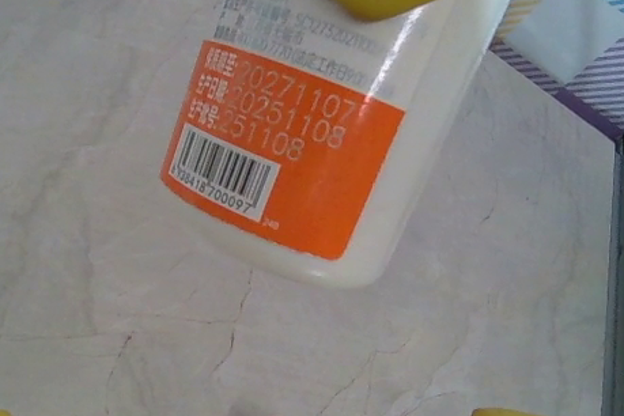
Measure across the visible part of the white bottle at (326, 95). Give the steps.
Real span: about 3.8 cm
Edge pixels: (202, 50), (444, 138)
Span in the image = sqrt((444 - 202)^2 + (138 - 50)^2) = 258 px
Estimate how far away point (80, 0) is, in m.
0.36
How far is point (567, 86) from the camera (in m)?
0.60
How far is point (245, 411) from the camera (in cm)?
26.2
